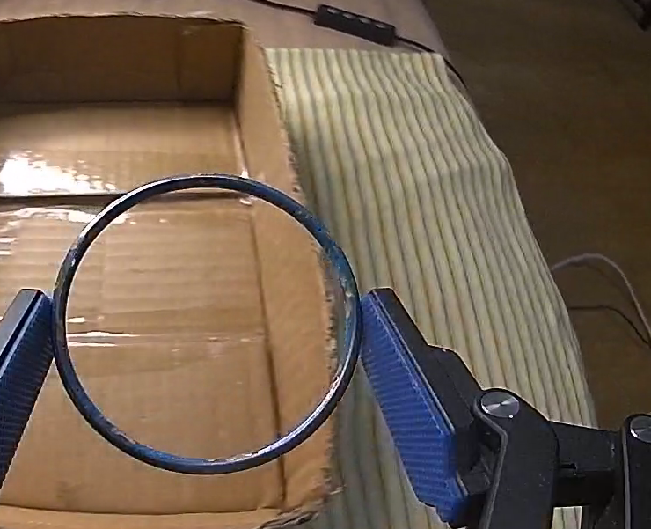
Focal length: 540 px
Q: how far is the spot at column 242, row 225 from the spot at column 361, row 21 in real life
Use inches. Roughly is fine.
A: The real-world distance between the spot at column 361, row 21 and the spot at column 242, row 225 is approximately 9 in.
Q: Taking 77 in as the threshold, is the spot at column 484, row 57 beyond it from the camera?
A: no
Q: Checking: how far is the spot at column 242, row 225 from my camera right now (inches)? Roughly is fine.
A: The range from the camera to the spot at column 242, row 225 is 11 in.
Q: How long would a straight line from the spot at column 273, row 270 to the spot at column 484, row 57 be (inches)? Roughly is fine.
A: From the spot at column 273, row 270 to the spot at column 484, row 57 it is 38 in.
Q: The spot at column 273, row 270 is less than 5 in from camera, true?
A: no
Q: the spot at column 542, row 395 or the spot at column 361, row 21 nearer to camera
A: Checking the spot at column 542, row 395 against the spot at column 361, row 21, the one with less depth is the spot at column 542, row 395.
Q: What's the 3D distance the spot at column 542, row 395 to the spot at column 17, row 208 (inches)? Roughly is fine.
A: Straight-line distance, the spot at column 542, row 395 to the spot at column 17, row 208: 12 in.
